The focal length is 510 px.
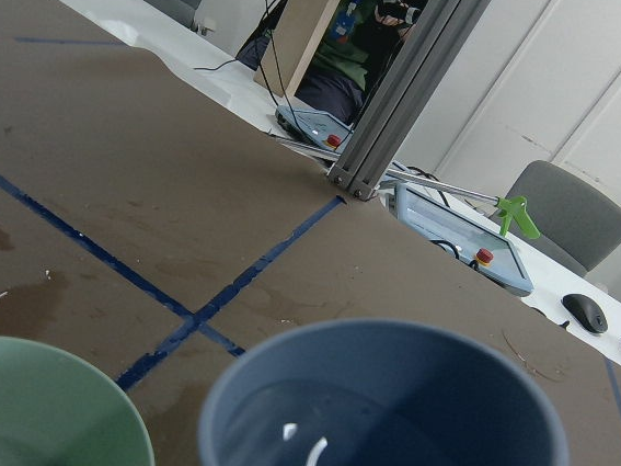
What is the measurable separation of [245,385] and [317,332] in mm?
25

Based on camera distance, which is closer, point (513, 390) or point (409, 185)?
point (513, 390)

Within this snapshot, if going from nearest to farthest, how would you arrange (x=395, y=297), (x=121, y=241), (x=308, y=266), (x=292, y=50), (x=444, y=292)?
1. (x=121, y=241)
2. (x=308, y=266)
3. (x=395, y=297)
4. (x=444, y=292)
5. (x=292, y=50)

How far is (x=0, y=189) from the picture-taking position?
1.185 ft

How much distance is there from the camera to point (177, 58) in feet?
3.78

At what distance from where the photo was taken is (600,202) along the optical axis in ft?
5.99

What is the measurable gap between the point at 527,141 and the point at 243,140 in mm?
2051

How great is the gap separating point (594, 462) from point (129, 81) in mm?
643

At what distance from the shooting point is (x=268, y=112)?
1.16 m

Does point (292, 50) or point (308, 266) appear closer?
point (308, 266)

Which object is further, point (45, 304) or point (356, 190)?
point (356, 190)

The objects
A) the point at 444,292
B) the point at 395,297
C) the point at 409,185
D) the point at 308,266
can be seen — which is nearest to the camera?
the point at 308,266

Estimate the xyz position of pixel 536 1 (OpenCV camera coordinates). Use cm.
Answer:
(97.6, -100.0, 217.5)

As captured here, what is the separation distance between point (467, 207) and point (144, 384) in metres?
0.98

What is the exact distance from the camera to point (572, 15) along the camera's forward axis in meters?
2.15

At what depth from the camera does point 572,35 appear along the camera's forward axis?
2171mm

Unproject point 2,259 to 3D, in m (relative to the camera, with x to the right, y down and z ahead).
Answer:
(-0.187, 0.016, 0.311)

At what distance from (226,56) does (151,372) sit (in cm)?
122.4

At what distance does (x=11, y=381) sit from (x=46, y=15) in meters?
0.63

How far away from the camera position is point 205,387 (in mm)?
304

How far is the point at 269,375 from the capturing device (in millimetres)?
142

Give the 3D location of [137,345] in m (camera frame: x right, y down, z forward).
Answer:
(-0.104, 0.068, 0.306)

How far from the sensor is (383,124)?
629mm
